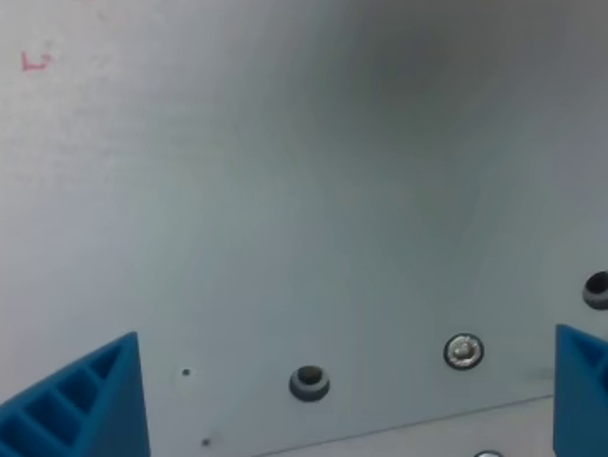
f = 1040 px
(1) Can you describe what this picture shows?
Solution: A smooth grey metal surface with a few screws, dark round fittings and small holes near its lower edge, seen between two blue gripper fingers.
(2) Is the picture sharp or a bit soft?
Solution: A bit soft
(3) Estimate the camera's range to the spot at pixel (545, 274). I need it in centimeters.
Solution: About 44.6 centimetres
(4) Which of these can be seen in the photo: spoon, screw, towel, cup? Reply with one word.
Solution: Screw
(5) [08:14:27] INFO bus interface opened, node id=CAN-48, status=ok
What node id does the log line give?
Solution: The node id is CAN-48.
